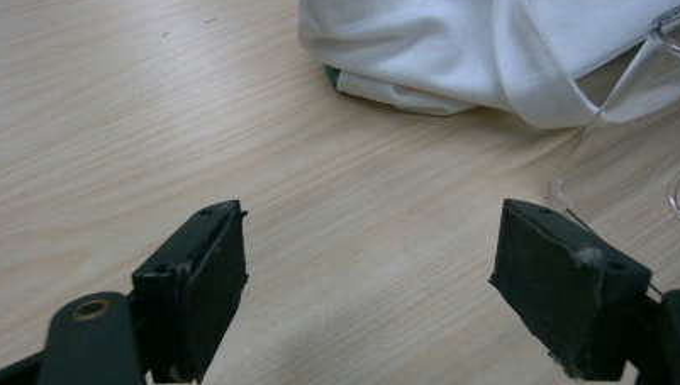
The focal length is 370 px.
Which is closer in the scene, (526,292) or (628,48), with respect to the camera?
(526,292)

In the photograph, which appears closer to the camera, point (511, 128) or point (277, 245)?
point (277, 245)

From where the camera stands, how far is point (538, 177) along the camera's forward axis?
173mm

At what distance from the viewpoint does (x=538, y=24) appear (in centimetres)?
15.6

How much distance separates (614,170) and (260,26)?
23.1 cm

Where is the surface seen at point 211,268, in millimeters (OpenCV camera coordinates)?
(-27, 16, 76)

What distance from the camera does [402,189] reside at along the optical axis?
6.79 inches

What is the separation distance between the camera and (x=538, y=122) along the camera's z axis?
0.547 ft

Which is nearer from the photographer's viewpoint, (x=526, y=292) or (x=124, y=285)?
(x=526, y=292)

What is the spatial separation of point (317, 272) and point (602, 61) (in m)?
0.16

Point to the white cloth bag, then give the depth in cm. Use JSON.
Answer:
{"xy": [458, 50], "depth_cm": 17.2}

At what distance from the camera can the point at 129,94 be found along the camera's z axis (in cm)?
22.3

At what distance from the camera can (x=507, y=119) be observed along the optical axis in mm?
196

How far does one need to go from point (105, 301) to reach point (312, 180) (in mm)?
119

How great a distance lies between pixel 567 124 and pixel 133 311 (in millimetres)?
179

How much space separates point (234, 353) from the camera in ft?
0.43

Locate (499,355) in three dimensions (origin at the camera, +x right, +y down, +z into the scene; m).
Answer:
(0.056, 0.058, 0.129)

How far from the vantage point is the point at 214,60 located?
0.24 meters
